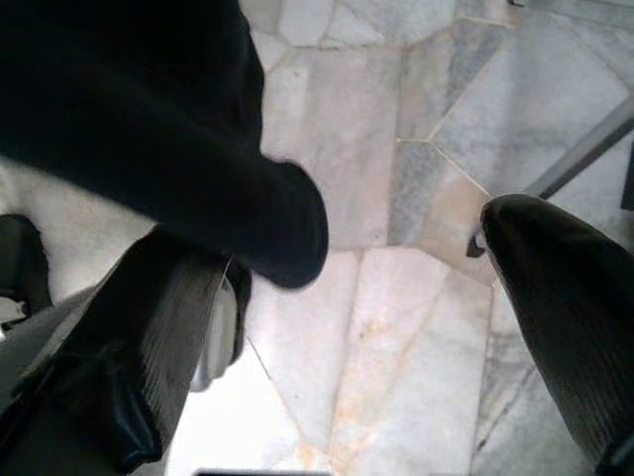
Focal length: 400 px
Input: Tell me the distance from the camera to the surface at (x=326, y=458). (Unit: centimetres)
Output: The distance between the lens and the surface at (x=326, y=458) is 66.9cm.
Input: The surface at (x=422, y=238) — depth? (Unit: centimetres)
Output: The depth at the surface at (x=422, y=238) is 65.5cm.
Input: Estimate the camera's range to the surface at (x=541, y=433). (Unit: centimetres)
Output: From the lens, the surface at (x=541, y=433) is about 72.3cm away.
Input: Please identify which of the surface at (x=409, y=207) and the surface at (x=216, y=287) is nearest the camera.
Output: Of the surface at (x=409, y=207) and the surface at (x=216, y=287), the lower depth value goes to the surface at (x=216, y=287).
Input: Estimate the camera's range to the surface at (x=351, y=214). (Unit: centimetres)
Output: The estimated depth of the surface at (x=351, y=214) from the camera is 64.6cm.
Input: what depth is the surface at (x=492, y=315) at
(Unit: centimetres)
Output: Measured from the camera, the surface at (x=492, y=315) is 67.2cm away.
